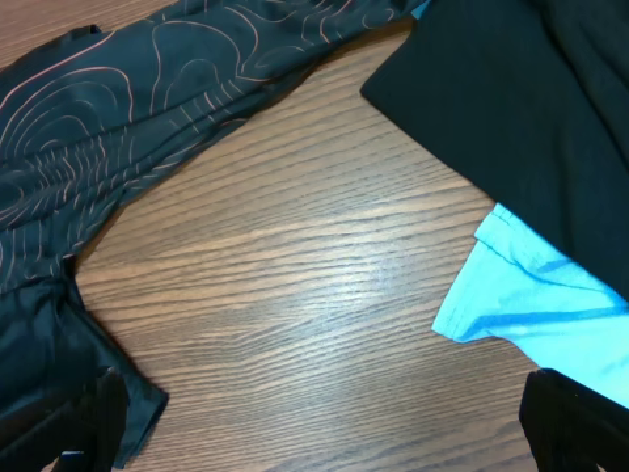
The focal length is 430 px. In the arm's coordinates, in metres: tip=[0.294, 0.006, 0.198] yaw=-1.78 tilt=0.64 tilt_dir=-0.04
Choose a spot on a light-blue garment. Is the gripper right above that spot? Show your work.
Light-blue garment: at (527, 299)
Where the gripper would land: (362, 342)
Gap right in the picture ≈ 0.111 m
Gap up in the picture ≈ 0.029 m
Picture right, in the arm's axes = (cos(yaw), sin(yaw)) = (cos(-1.78), sin(-1.78)) = (-0.208, -0.978)
Picture up, in the arm's axes = (-sin(yaw), cos(yaw)) = (0.978, -0.208)
Move = gap right × picture right + gap up × picture up = 0.111 × (-0.208, -0.978) + 0.029 × (0.978, -0.208) = (0.005, -0.115) m
New position = tip + move = (0.294, 0.006) + (0.005, -0.115) = (0.299, -0.109) m
Distance to move = √(0.005² + (-0.115)²) = 0.115 m
Lined up (within 0.02 m)? 0.115 ≥ 0.02, so no
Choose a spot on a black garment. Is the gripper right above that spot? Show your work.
Black garment: at (561, 96)
Where the gripper would land: (362, 342)
Gap right in the picture ≈ 0.142 m
Gap up in the picture ≈ 0.168 m
Picture right, in the arm's axes = (cos(yaw), sin(yaw)) = (cos(-1.78), sin(-1.78)) = (-0.208, -0.978)
Picture up, in the arm's axes = (-sin(yaw), cos(yaw)) = (0.978, -0.208)
Move = gap right × picture right + gap up × picture up = 0.142 × (-0.208, -0.978) + 0.168 × (0.978, -0.208) = (0.135, -0.174) m
New position = tip + move = (0.294, 0.006) + (0.135, -0.174) = (0.429, -0.168) m
Distance to move = √(0.135² + (-0.174)²) = 0.220 m
Lined up (within 0.02 m)? 0.220 ≥ 0.02, so no
